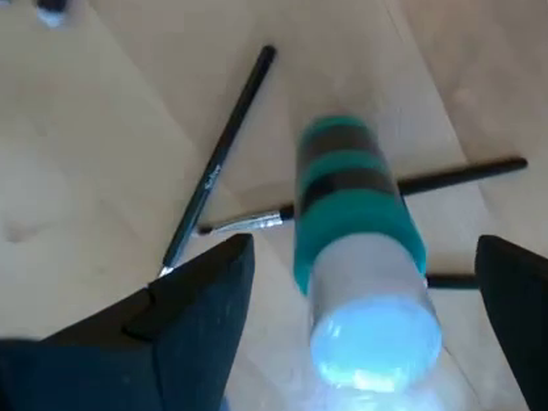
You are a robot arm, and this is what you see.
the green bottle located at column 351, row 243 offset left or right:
Left by 0.005 metres.
